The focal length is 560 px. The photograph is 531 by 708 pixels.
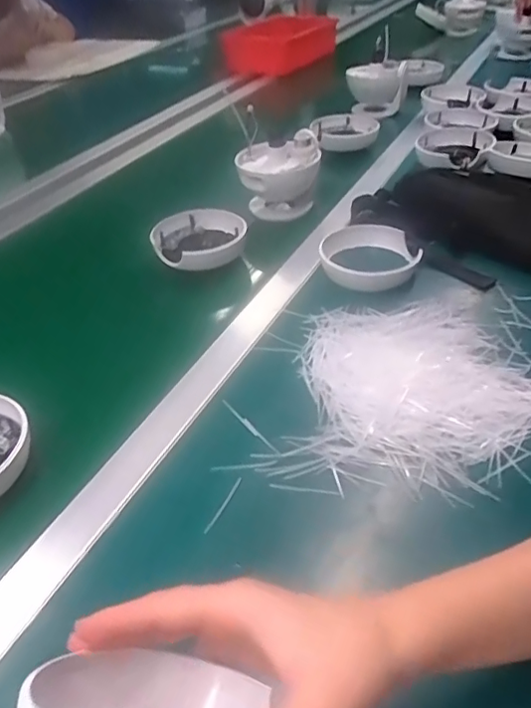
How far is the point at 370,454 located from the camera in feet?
1.485

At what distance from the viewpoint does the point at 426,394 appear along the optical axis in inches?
19.14

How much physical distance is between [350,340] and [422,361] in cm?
7.5

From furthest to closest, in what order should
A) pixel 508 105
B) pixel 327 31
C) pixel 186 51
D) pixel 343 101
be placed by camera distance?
pixel 186 51
pixel 343 101
pixel 327 31
pixel 508 105

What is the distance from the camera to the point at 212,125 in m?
0.819

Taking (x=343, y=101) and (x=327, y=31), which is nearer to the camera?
(x=327, y=31)

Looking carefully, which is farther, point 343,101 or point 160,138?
point 343,101

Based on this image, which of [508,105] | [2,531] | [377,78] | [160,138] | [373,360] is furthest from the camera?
[377,78]

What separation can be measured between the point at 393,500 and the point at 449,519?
1.65 inches

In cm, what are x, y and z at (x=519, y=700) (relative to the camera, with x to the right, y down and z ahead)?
(13.8, 18.9, 30.5)

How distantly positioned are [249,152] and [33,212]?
1.300 feet

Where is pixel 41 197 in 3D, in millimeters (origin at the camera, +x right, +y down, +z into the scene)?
(-375, -262, 933)

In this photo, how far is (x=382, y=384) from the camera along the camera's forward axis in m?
0.497

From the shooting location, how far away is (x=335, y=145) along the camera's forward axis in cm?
94.1

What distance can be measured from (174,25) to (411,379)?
1849mm

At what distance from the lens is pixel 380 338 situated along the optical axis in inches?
21.83

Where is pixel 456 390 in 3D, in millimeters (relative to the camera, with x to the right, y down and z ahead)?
(168, 32, 490)

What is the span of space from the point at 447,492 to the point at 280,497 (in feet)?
0.416

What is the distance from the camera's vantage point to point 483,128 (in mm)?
902

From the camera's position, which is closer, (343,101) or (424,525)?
(424,525)

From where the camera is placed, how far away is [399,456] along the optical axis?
45.1 cm

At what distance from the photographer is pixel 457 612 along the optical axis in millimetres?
245

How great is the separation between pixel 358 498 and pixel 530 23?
1397 millimetres
